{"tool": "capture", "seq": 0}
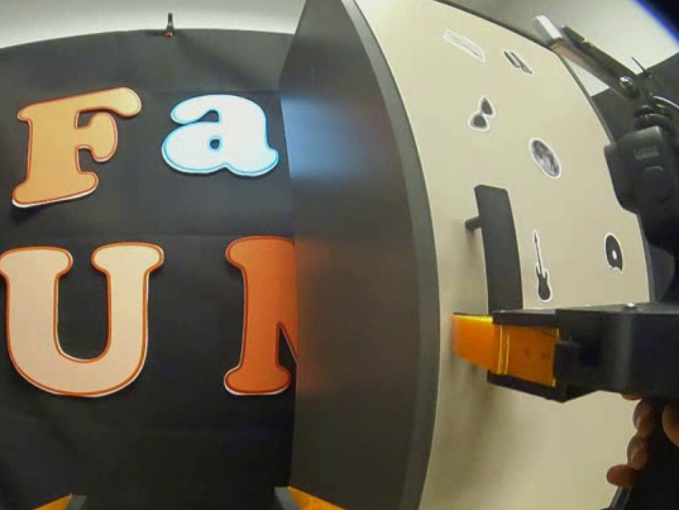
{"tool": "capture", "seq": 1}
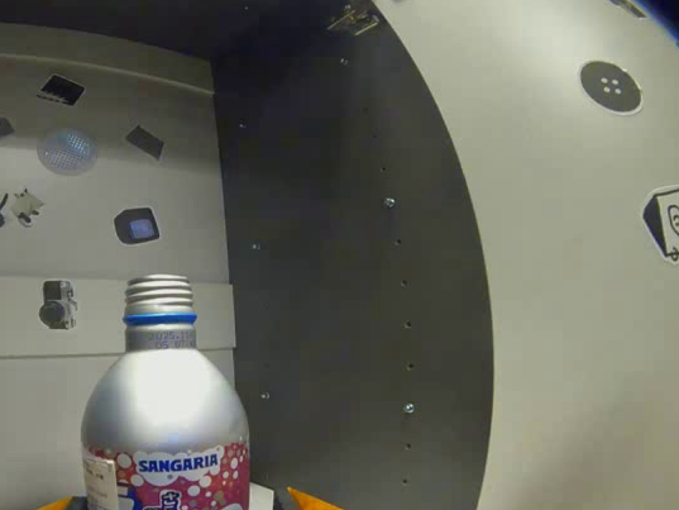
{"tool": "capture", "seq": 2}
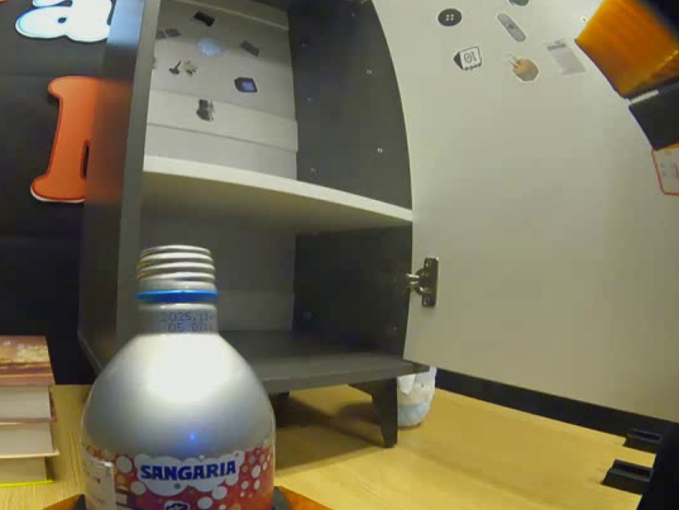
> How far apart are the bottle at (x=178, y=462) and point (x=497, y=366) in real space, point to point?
39.0 cm
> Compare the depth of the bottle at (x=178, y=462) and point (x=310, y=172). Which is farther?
Point (x=310, y=172)
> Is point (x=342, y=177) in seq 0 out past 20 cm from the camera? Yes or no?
Yes
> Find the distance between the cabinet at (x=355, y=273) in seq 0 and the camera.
39.0 cm
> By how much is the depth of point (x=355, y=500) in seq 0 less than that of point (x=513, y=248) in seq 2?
9.1 cm
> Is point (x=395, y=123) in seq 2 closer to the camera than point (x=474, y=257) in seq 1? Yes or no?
No
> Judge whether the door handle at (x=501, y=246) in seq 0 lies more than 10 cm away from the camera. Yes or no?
Yes
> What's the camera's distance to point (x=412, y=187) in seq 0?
29.9 cm
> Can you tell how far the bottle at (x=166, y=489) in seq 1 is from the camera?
9.4 cm
